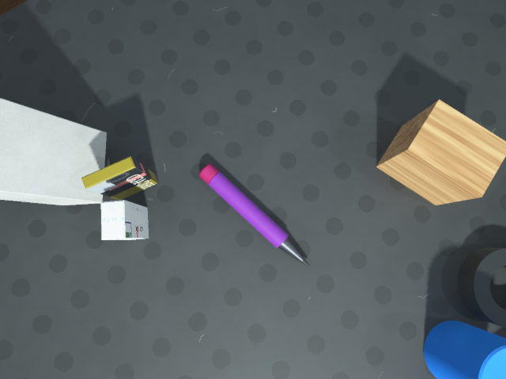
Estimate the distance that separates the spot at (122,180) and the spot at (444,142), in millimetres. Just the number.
204
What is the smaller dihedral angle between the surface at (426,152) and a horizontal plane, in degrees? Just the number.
0
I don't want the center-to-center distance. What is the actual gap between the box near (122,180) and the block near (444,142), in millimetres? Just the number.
167
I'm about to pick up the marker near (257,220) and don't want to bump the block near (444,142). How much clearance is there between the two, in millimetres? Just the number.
87
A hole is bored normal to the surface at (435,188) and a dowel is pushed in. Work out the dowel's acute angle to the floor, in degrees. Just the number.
0
